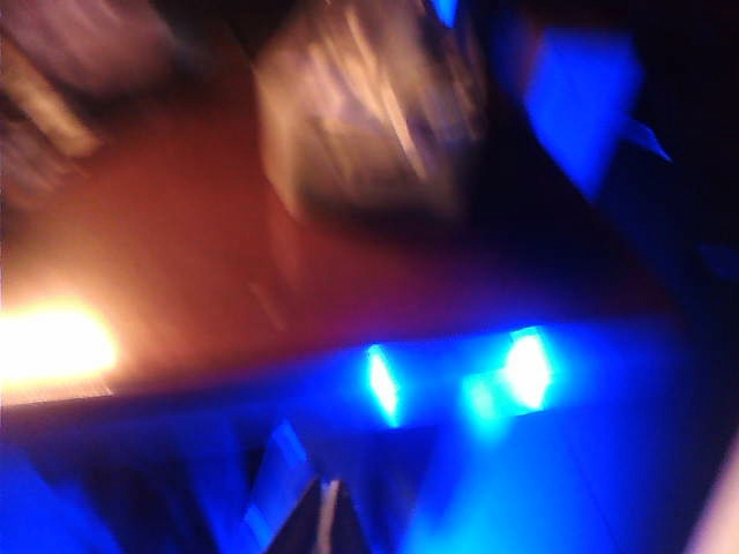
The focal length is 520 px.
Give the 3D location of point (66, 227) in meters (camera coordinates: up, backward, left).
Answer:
(0.037, -0.389, 0.231)

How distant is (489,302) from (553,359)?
0.054m

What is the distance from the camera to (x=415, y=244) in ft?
1.290

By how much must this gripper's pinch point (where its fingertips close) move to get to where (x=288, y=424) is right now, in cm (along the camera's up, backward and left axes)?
(-5.1, -22.4, 4.6)

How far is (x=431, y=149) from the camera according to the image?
0.382 metres

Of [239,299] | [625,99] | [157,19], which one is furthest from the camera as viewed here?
[625,99]

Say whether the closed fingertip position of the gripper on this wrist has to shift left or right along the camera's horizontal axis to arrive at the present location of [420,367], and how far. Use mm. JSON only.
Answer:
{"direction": "right", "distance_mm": 35}

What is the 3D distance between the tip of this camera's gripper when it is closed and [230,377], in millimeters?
218

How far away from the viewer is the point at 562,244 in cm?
40.3

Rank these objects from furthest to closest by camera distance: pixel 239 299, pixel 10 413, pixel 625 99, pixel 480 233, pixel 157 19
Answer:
pixel 625 99, pixel 157 19, pixel 480 233, pixel 239 299, pixel 10 413

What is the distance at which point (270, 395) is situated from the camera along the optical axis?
30.4cm

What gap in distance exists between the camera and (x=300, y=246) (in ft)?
1.262

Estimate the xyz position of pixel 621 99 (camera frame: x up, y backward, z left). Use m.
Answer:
(0.226, -0.665, -0.306)

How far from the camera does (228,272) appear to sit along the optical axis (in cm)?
36.1

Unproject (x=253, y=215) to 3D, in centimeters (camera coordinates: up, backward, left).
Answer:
(4.9, -41.0, 9.8)

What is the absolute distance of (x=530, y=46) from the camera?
66.5 cm

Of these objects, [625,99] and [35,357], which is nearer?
[35,357]

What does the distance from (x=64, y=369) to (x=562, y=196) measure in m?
0.388

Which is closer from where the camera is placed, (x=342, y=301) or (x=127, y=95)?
(x=342, y=301)

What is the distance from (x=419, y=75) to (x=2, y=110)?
40.6 cm

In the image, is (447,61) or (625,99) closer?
(447,61)

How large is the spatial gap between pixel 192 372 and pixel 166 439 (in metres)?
0.043

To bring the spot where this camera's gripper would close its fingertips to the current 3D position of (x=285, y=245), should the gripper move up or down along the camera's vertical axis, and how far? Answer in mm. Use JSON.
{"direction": "up", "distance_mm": 62}

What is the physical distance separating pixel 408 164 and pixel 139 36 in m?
0.328

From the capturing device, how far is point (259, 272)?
0.362m

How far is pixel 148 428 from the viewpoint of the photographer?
29.7 cm

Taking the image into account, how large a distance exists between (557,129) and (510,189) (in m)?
0.287
